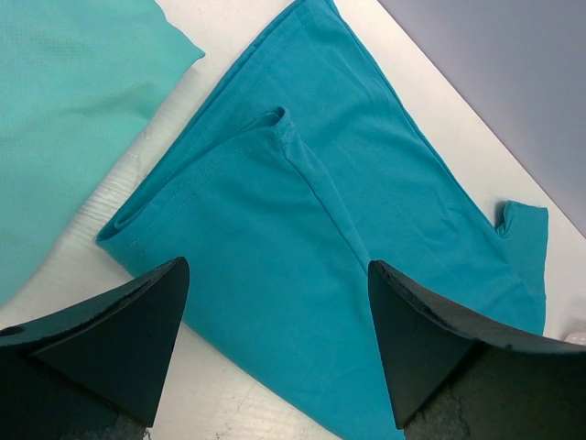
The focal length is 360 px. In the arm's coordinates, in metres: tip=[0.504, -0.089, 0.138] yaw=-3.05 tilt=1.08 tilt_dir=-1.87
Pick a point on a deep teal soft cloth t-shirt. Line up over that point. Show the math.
Deep teal soft cloth t-shirt: pixel (302, 176)
Spot straight below the gripper: (186, 257)
Gap right in the image ≈ 0.085 m
Gap up in the image ≈ 0.063 m
Image right, in the arm's axes = (cos(yaw), sin(yaw)) = (cos(-3.05), sin(-3.05)) = (-0.996, -0.091)
Image up, in the arm's axes = (-sin(yaw), cos(yaw)) = (0.091, -0.996)
Move = gap right · image right + gap up · image up = 0.085 · (-0.996, -0.091) + 0.063 · (0.091, -0.996) = (-0.079, -0.070) m
Target = tip + move = (0.504, -0.089) + (-0.079, -0.070) = (0.425, -0.159) m
Distance to move = √((-0.079)² + (-0.070)²) = 0.106 m
Lined up already (within 0.02 m)? 0.106 ≥ 0.02, so no
